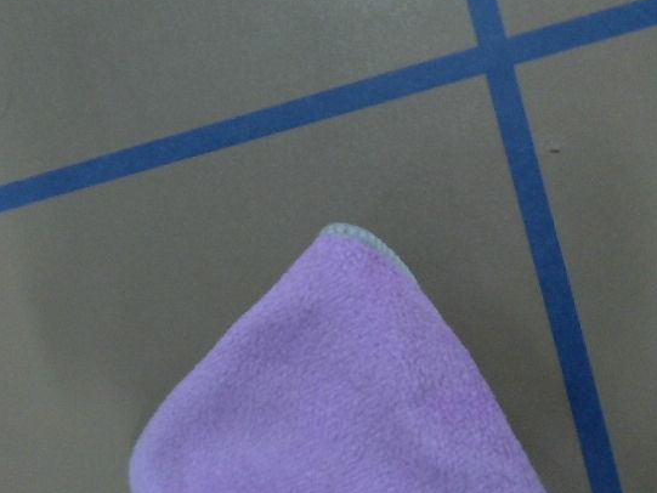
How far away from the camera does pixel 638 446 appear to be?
0.197 m

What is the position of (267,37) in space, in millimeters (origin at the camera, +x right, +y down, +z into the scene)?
(-23, -78, 210)

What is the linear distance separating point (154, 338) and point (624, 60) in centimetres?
19.6

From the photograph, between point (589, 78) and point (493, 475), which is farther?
point (589, 78)

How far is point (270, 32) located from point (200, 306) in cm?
10.6

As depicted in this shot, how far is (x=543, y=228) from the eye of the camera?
20.0 cm

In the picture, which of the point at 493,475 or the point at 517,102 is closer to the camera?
the point at 493,475

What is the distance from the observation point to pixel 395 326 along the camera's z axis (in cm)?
17.2

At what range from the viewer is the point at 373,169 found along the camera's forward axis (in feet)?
0.675

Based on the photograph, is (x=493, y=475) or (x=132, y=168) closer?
(x=493, y=475)

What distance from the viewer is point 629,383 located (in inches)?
7.77

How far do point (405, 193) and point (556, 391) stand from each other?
3.47 inches

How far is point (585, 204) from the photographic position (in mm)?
199

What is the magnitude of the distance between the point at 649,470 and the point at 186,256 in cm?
18.2

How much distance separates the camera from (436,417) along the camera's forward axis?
0.538 feet

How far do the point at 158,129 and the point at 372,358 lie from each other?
119mm

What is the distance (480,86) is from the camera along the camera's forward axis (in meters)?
0.203

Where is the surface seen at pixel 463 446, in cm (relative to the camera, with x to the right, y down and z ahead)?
(3.9, 5.7, 16.1)

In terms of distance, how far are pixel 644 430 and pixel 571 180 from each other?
0.091 meters

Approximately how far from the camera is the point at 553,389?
19.9 centimetres

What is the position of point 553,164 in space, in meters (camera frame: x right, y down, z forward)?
(0.079, -0.029, 0.200)
